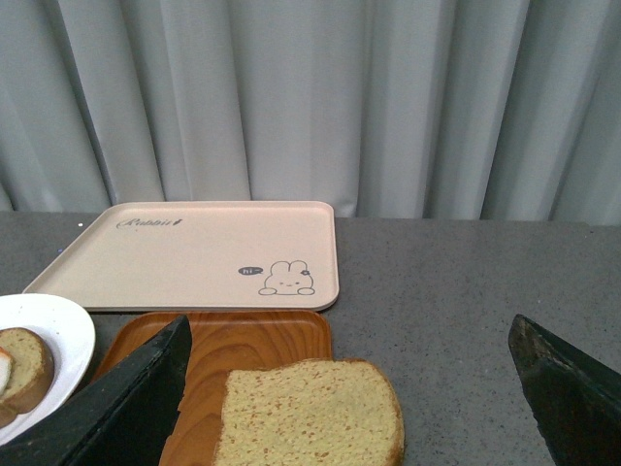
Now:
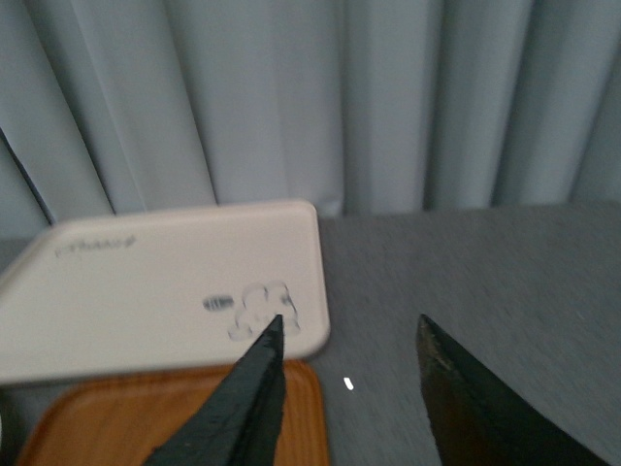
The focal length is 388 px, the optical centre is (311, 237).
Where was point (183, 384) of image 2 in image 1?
[223, 321]
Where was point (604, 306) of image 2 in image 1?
[558, 296]
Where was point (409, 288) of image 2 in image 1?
[405, 272]
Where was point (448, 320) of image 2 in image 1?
[433, 296]
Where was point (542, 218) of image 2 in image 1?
[522, 231]
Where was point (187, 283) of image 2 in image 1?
[225, 255]
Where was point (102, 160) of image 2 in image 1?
[163, 154]
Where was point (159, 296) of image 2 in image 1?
[203, 262]
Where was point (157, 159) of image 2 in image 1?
[208, 156]
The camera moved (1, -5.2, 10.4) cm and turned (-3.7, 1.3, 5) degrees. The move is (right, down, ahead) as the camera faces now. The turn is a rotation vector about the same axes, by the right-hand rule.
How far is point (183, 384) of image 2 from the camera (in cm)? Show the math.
Same point in image 1: (223, 321)
Lens distortion: small
Without the rotation = (223, 321) rotated by (3.7, -1.3, -5) degrees = (221, 303)
Parallax in y = 303 − 384 = -81 px
Pixels from centre = 303 − 237 = 66 px
Depth = (focal length × move down − pixels from centre × move ahead) / parallax = (388 × (-5.2) − 66 × 10.4) / (-81) = (-2017.6 − 686.4) / (-81) = -2704 / (-81) = 33.4 cm
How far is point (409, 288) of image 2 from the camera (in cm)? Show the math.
Same point in image 1: (405, 272)
Lens distortion: small
Without the rotation = (405, 272) rotated by (3.7, -1.3, -5) degrees = (397, 239)
Parallax in y = 239 − 288 = -49 px
Pixels from centre = 239 − 237 = 2 px
Depth = (focal length × move down − pixels from centre × move ahead) / parallax = (388 × (-5.2) − 2 × 10.4) / (-49) = (-2017.6 − 20.8) / (-49) = -2038.4 / (-49) = 41.6 cm
